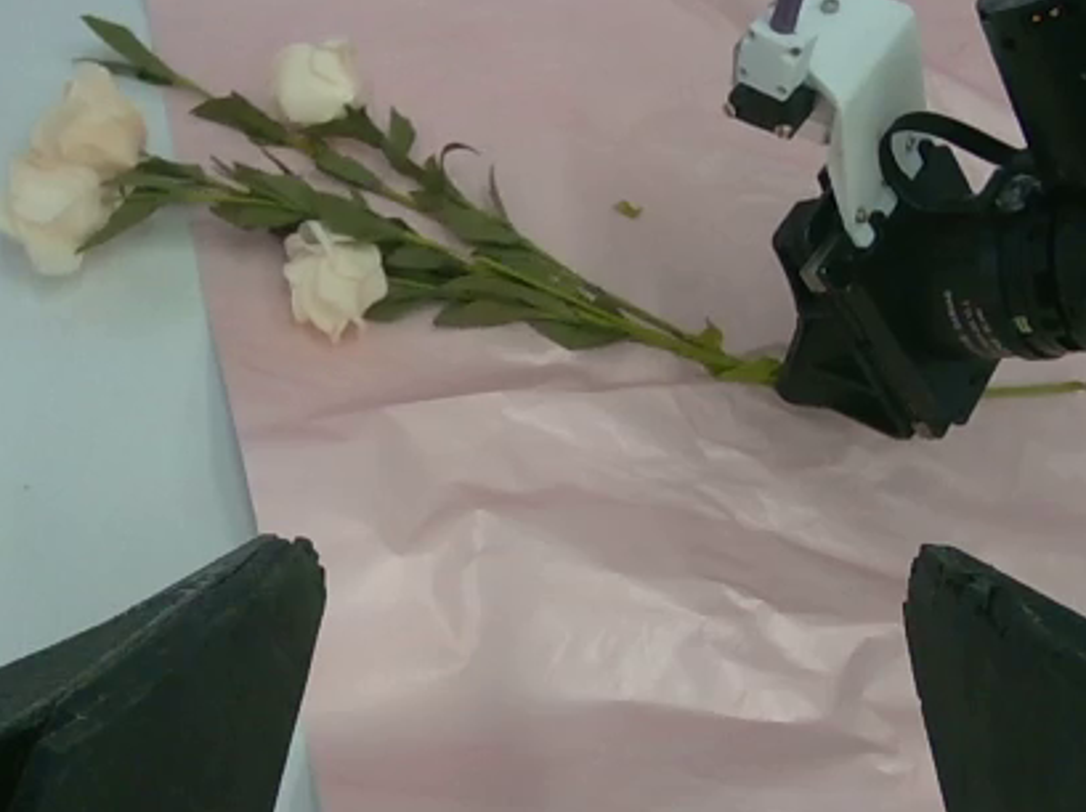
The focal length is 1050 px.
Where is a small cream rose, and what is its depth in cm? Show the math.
Location: (319, 78)
Opposite edges: (273, 87), (363, 79)
Span in pixels = sqrt((363 - 273)^2 + (87 - 79)^2) = 90 px
True span ≈ 3.9 cm
Depth = focal length * true span / span in pixels = 1050 * 3.9 / 90 = 45.5 cm
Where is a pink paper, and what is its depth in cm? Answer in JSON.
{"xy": [620, 754], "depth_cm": 36.0}
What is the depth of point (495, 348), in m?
0.43
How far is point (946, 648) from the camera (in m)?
0.13
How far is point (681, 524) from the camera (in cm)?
41.4
